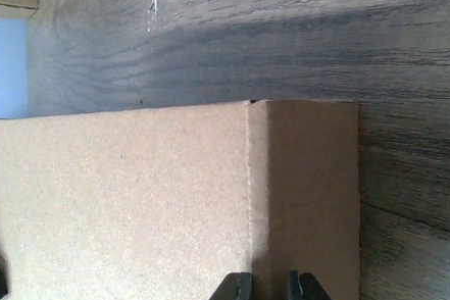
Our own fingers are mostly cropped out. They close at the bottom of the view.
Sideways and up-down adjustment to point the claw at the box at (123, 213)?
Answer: Left 1.8 in, up 0.1 in.
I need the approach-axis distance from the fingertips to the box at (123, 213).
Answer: 1.3 in.
